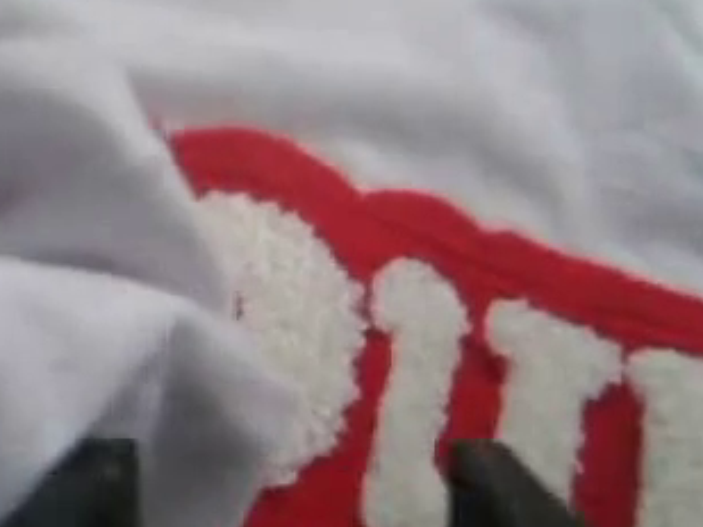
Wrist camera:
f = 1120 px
Of the point at x=556, y=264 and the point at x=28, y=12, nearest the camera position is the point at x=28, y=12.
From the viewpoint of this photo, the point at x=672, y=271 is 19.8 cm away.
The photo places the point at x=456, y=121 at a depth of 18.2 cm.
The depth of the point at x=255, y=46 is 17.1 cm.
